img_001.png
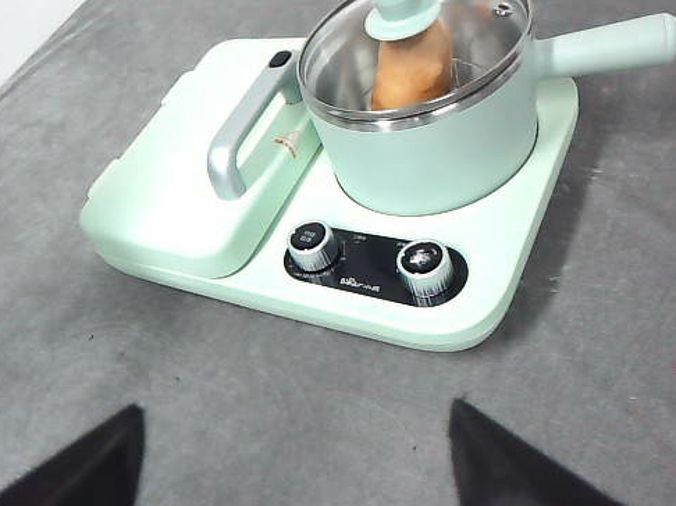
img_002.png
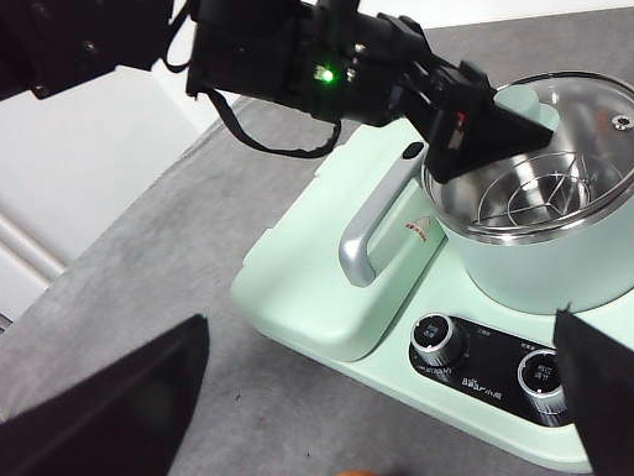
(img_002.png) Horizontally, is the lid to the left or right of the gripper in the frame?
right
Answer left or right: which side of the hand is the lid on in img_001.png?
right
